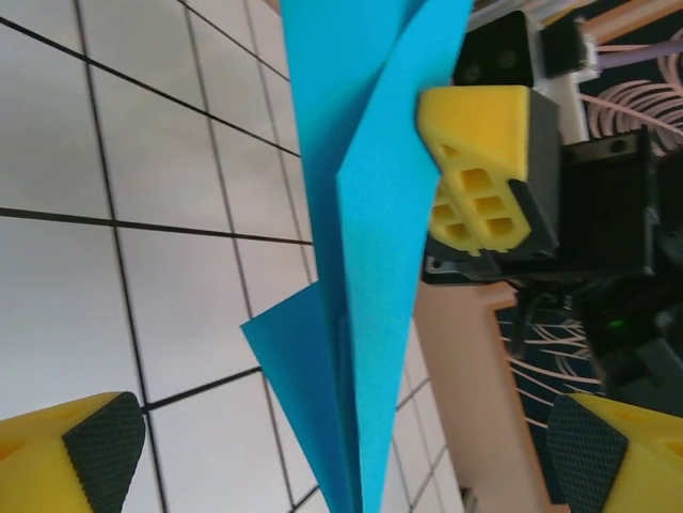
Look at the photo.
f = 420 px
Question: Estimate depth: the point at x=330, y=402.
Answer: 13.7 centimetres.

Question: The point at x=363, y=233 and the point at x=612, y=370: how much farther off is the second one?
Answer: 9.6 centimetres.

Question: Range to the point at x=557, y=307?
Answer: 21.6 centimetres.

